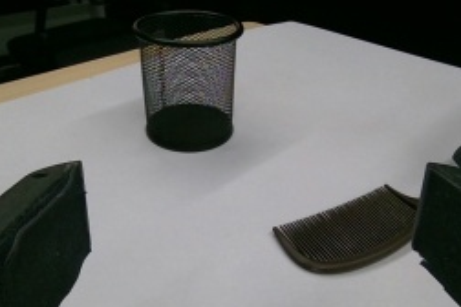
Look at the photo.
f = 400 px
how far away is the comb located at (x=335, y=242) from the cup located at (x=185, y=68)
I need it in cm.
Straight line: 17.1 centimeters.
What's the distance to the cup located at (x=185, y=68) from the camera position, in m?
Close to 0.308 meters.
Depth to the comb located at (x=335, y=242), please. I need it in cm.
I'd estimate 27.0 centimeters.
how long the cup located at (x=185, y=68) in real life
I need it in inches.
Probably 5.0 inches.
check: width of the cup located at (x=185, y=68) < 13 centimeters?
yes
